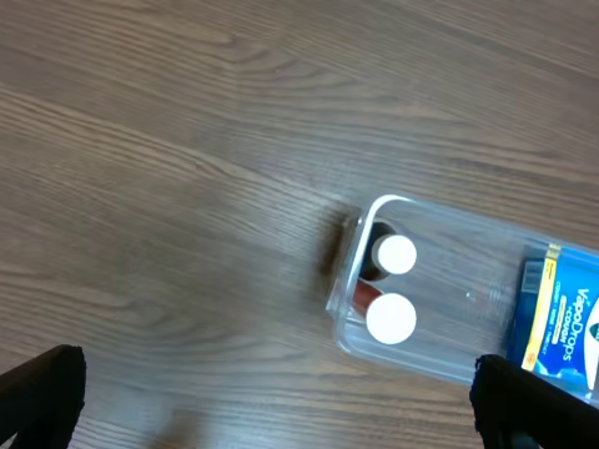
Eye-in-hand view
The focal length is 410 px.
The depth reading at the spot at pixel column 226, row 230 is 40.4 centimetres.
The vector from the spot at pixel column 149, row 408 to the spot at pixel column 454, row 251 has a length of 35.2 centimetres.
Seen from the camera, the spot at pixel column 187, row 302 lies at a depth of 39.8 centimetres.
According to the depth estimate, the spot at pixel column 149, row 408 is 39.1 centimetres from the camera.
